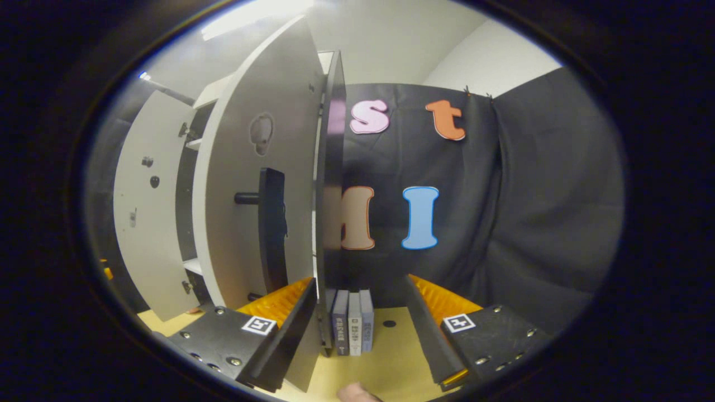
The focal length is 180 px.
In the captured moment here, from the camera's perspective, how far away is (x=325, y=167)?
36.2 centimetres

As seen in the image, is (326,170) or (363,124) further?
(363,124)

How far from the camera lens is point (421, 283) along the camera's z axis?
0.125 metres

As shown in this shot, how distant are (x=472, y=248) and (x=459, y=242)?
106mm

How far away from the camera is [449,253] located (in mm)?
789

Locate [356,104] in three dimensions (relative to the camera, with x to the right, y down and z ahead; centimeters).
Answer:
(-1.3, -60.8, 81.8)

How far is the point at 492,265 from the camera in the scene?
689mm

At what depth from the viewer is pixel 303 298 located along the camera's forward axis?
10.6cm

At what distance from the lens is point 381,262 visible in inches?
32.71

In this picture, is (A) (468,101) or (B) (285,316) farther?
(A) (468,101)

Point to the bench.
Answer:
(391, 357)

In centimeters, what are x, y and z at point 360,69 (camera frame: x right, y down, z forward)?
(1.7, -189.2, 159.7)

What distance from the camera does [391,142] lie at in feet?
2.656

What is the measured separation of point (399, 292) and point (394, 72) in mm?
2606

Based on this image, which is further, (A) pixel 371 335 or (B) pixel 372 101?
(B) pixel 372 101

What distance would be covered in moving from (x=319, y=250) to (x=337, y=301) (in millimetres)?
277

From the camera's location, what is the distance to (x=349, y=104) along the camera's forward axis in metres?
0.825

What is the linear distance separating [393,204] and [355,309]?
540mm
